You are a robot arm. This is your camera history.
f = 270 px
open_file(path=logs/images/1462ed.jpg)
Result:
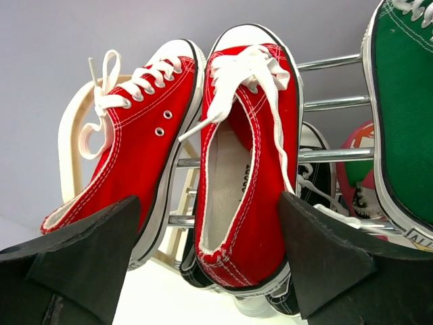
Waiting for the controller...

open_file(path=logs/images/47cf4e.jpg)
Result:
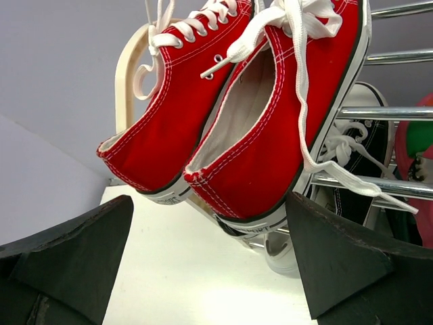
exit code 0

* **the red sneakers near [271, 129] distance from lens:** 138 mm
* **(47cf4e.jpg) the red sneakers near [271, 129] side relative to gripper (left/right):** right
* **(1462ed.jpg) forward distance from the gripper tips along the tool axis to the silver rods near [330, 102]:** 116 mm
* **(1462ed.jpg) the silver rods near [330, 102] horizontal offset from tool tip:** 108 mm right
